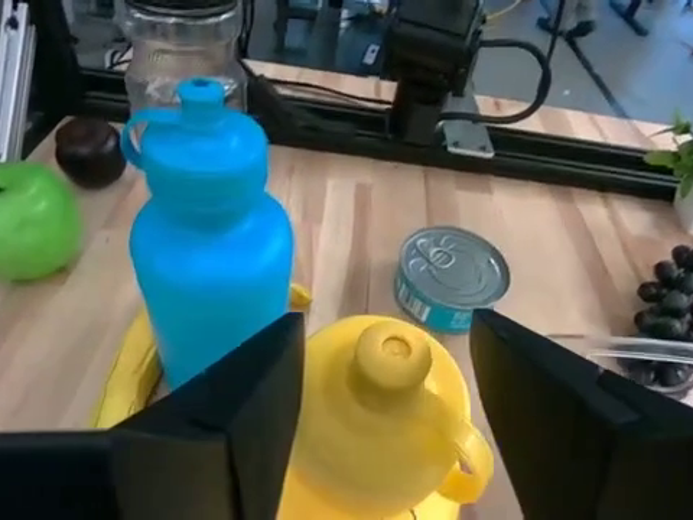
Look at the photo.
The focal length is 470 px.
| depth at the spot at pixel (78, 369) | 0.294 metres |
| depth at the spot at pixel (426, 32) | 0.399 metres |
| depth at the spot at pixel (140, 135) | 0.189 metres |
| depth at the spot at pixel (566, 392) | 0.068 metres |
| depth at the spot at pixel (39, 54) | 0.428 metres |
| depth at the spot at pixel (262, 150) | 0.180 metres |
